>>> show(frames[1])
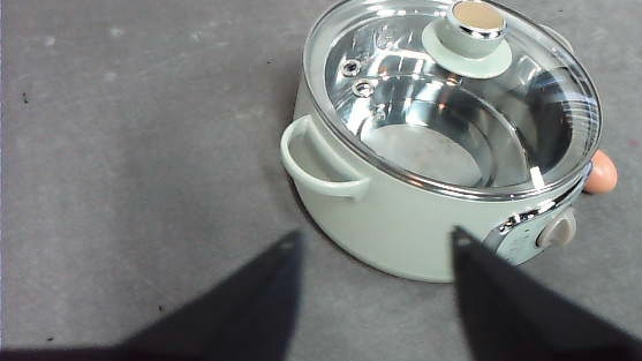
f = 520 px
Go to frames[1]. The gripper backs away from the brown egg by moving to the left.
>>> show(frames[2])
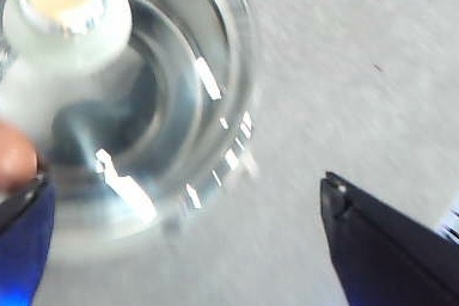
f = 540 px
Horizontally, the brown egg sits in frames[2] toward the left.
